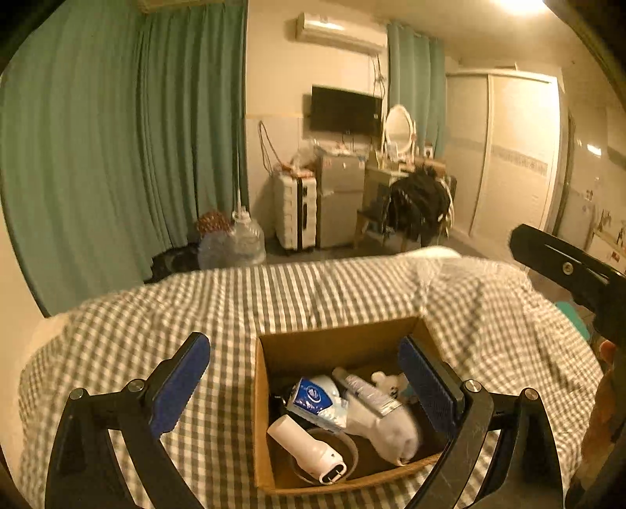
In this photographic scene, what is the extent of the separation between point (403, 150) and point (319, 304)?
2.342 meters

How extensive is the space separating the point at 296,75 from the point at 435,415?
2.320 metres

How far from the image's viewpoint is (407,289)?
0.449 m

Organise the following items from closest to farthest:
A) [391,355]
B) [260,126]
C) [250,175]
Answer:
[391,355] < [260,126] < [250,175]

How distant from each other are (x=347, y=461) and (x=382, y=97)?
267.2 centimetres

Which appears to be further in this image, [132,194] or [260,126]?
[260,126]

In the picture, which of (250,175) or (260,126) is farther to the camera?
(250,175)

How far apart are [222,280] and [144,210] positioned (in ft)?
5.638

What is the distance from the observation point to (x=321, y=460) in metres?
0.200

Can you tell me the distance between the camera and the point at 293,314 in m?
0.413

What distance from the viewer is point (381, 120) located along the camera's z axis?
76.98 inches

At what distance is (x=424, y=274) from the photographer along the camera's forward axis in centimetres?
48.9

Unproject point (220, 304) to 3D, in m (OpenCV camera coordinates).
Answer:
(-0.149, 0.064, 0.414)

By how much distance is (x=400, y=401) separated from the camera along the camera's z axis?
26.9cm

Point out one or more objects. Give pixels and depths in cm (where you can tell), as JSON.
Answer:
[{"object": "small white bear toy", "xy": [385, 382], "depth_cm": 28.4}, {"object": "white suitcase", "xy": [293, 207], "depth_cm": 177.6}, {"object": "tube", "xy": [367, 391], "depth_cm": 27.7}, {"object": "wardrobe", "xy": [508, 156]}, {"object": "blue tissue pack", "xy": [310, 396], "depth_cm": 25.3}, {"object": "water jug", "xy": [243, 239]}]

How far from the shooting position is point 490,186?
5.962 feet

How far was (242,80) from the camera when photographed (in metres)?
1.519

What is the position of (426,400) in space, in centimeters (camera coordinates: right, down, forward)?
(5.1, 5.4, 7.9)
